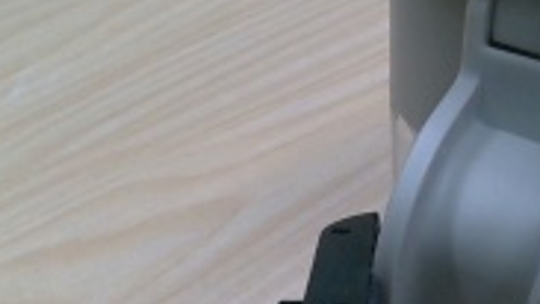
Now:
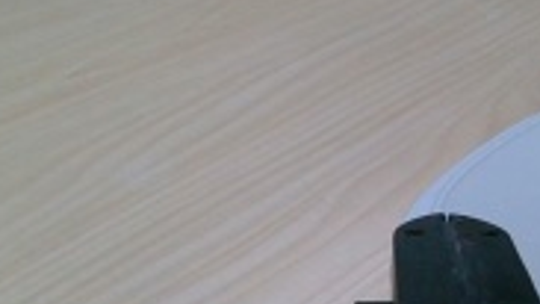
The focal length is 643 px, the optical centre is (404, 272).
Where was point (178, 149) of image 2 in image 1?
out of view
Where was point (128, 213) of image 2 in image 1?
[269, 16]
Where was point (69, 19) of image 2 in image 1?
out of view
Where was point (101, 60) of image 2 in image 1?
out of view
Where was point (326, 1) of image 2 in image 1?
out of view
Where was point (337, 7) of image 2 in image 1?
out of view
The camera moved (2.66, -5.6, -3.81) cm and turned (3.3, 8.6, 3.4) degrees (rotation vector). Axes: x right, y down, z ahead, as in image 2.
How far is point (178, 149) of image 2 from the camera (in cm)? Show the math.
In image 1: out of view, so can't triangulate
Estimated depth ≈ 31.2 cm
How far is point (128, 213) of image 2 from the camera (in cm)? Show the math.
In image 1: (269, 16)
Lens distortion: small
With the camera's turn undone = (269, 16) rotated by (-3.3, -8.6, -3.4) degrees = (154, 59)
Disparity in y = 59 - 213 = -154 px
Pixels from centre = 59 - 272 = -213 px
Depth = (focal length * move down - pixels from centre * move ahead) / disparity = (643 * (-5.6) - (-213) * (-3.81)) / (-154) = (-3600.8 - 811.53) / (-154) = -4412.33 / (-154) = 28.7 cm
